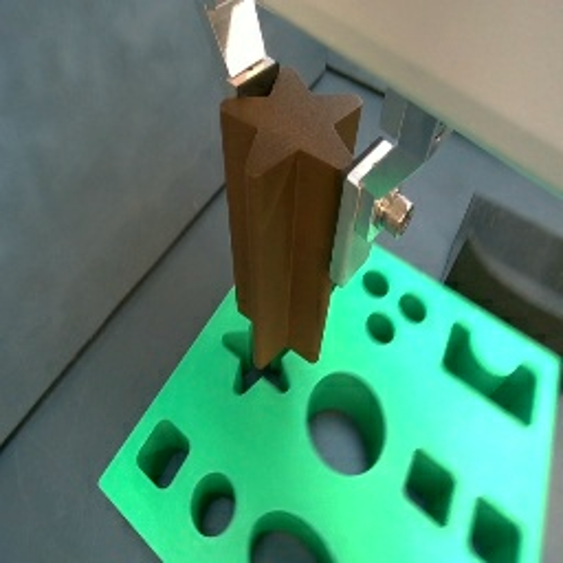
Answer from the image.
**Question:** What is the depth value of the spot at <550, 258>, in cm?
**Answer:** 33.6 cm from the camera.

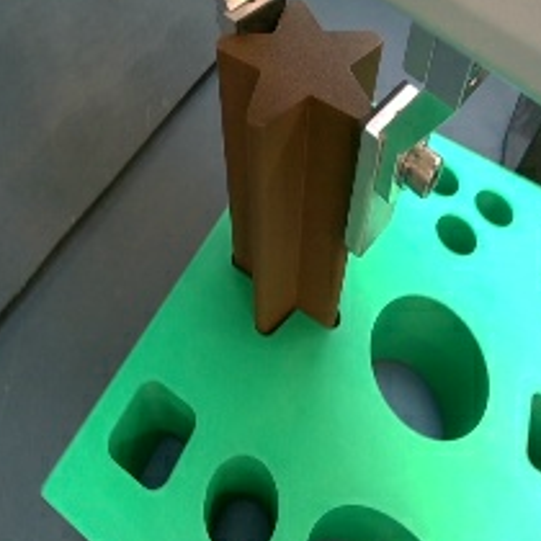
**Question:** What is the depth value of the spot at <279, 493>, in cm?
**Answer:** 14.9 cm from the camera.

